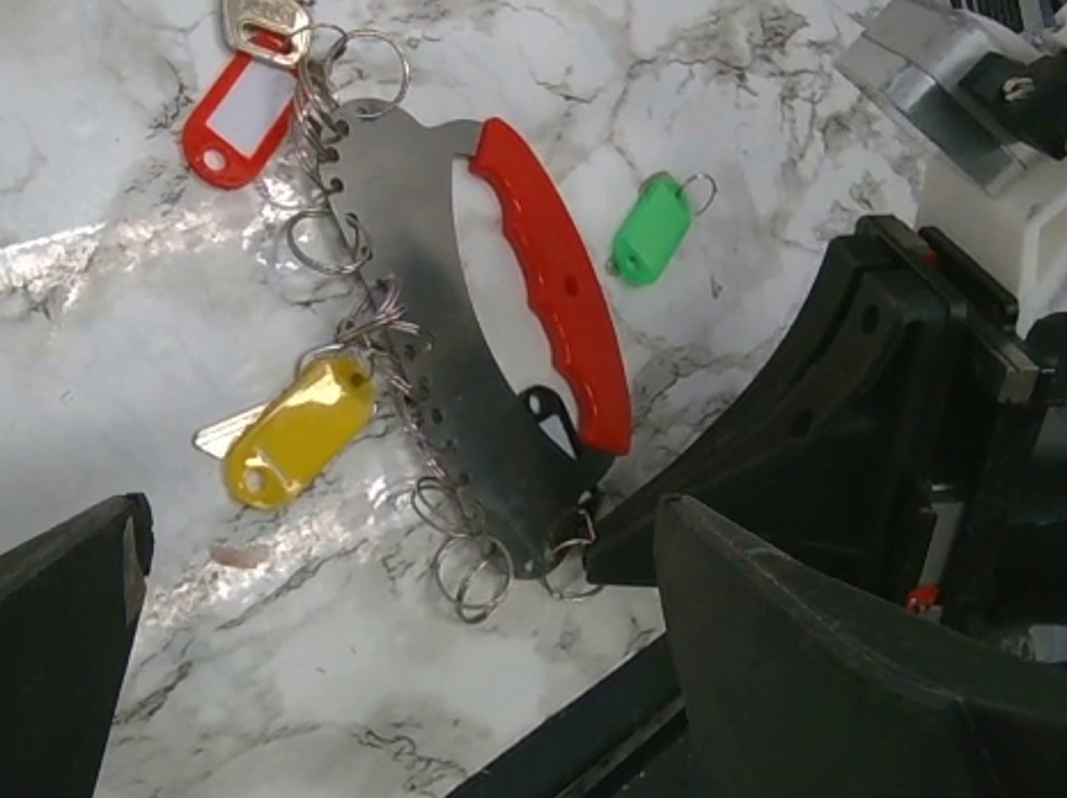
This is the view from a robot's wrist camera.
If I'm facing the camera, should I look to my left or right of the red-tagged key at [235, 129] to find the red handle at [565, 296]?
left

Which direction, right or left, must x grow across the image so that the red handle at [565, 296] gets a smaller x than the red-tagged key at [235, 129]?
left

